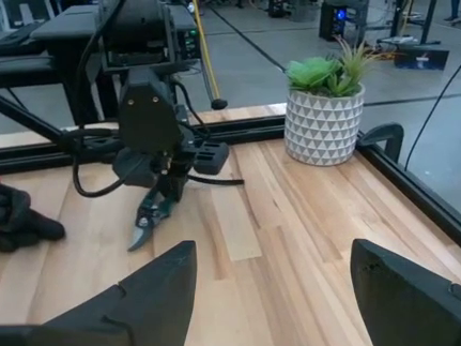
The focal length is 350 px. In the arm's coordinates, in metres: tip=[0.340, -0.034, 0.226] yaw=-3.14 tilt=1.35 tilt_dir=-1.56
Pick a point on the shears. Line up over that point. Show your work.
Shears: pixel (144, 219)
Where the gripper would land: below the picture
Gap right in the picture ≈ -0.156 m
Gap up in the picture ≈ 0.306 m
Picture right, in the arm's axes = (cos(yaw), sin(yaw)) = (cos(-3.14), sin(-3.14)) = (-1.000, -0.002)
Picture up, in the arm's axes = (-sin(yaw), cos(yaw)) = (0.002, -1.000)
Move = gap right × picture right + gap up × picture up = -0.156 × (-1.000, -0.002) + 0.306 × (0.002, -1.000) = (0.157, -0.306) m
Target = tip + move = (0.340, -0.034) + (0.157, -0.306) = (0.497, -0.340) m
Distance to move = √(0.157² + (-0.306)²) = 0.344 m
Lined up already (within 0.02 m)? 0.344 ≥ 0.02, so no
